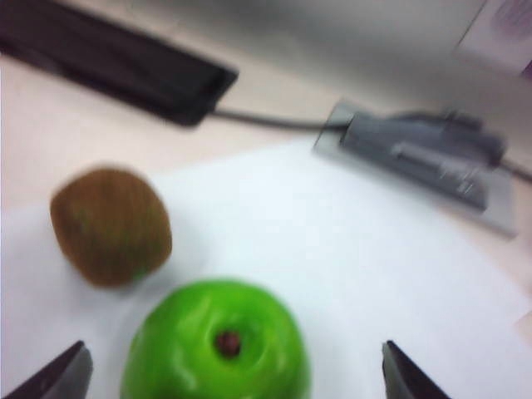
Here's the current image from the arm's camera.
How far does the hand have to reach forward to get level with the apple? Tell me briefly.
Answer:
About 25 mm along the axis.
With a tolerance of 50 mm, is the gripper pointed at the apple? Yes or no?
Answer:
yes
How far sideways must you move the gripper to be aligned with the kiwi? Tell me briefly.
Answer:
From here, 72 mm to the left.
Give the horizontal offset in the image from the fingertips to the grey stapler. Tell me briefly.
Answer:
From here, 141 mm to the right.
